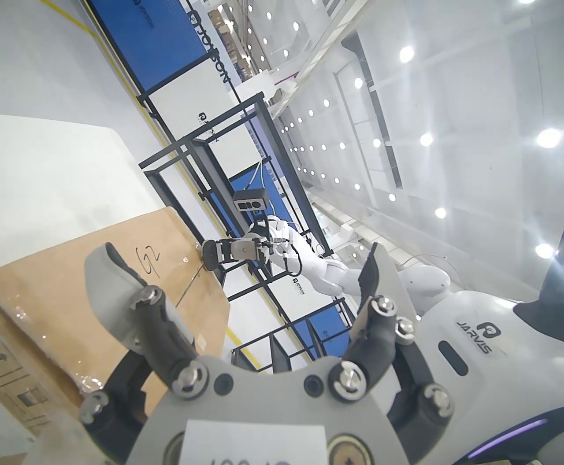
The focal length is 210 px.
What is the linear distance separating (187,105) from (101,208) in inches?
109.23

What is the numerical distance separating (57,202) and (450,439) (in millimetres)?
784

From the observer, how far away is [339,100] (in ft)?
15.842

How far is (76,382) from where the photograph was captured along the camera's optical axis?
4.86 inches

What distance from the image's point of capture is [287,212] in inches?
131.63

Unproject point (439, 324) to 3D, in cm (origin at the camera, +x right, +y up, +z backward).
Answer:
(34.7, -18.0, -41.0)

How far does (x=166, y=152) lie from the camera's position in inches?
33.84

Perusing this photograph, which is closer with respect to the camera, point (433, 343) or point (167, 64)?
point (433, 343)

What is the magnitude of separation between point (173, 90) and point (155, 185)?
2.116 metres

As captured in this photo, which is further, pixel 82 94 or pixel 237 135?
pixel 237 135

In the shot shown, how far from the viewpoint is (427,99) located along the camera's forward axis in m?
3.539

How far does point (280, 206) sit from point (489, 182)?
3715 millimetres

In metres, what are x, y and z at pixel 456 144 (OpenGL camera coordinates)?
(3.342, 1.640, -3.554)

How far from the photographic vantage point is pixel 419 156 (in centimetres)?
419.6

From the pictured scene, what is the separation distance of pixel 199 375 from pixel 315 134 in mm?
6610

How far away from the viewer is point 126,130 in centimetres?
199.0

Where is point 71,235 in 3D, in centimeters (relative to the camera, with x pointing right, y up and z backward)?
(-34.5, 0.1, -35.0)

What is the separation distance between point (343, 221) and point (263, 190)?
637.9 cm

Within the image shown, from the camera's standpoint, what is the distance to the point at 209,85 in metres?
2.565

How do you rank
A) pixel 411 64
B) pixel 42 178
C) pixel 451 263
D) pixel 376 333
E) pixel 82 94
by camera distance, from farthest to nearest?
pixel 451 263
pixel 411 64
pixel 82 94
pixel 42 178
pixel 376 333

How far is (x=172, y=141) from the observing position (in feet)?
9.046

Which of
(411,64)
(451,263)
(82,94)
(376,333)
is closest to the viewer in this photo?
(376,333)

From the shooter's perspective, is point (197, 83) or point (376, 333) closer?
point (376, 333)
